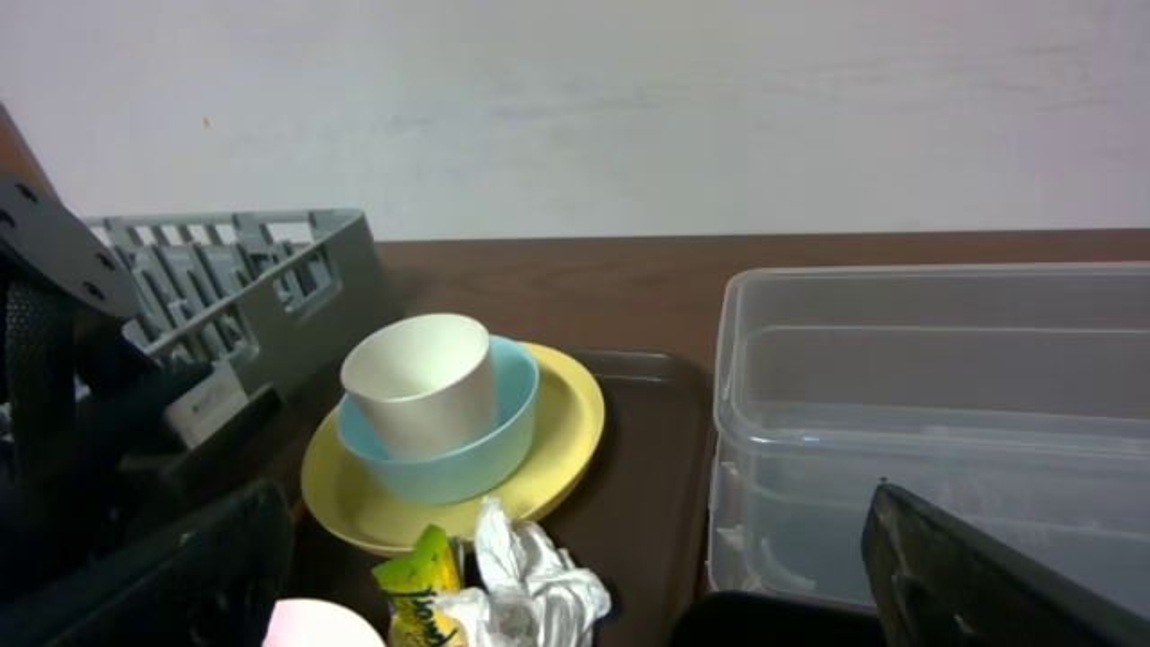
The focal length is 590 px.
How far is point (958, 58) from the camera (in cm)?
45.8
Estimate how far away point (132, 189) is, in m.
0.793
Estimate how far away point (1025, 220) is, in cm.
50.6
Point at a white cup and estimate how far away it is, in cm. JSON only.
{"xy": [417, 376], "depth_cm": 32.1}
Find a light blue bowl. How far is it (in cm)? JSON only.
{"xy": [444, 478], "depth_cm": 30.4}
